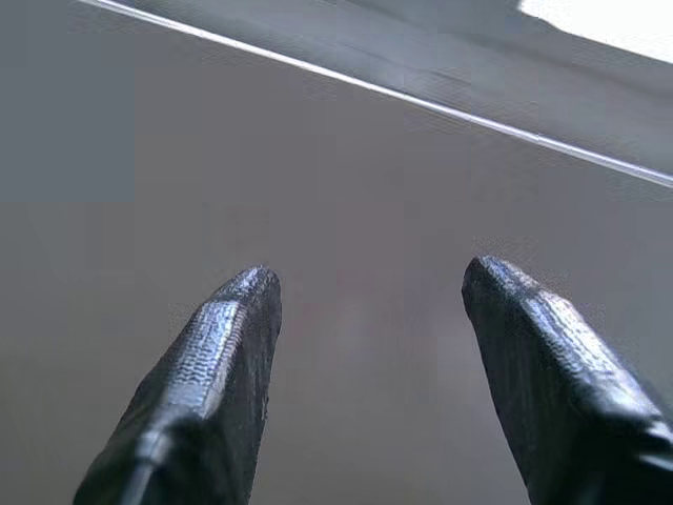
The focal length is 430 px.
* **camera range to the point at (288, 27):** 10.3 in
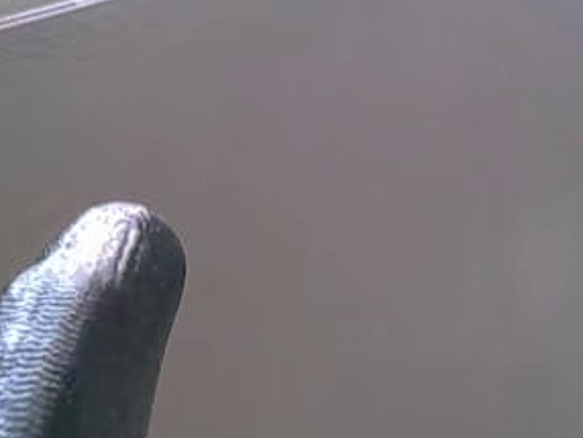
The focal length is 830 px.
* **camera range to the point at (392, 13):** 11.3 in
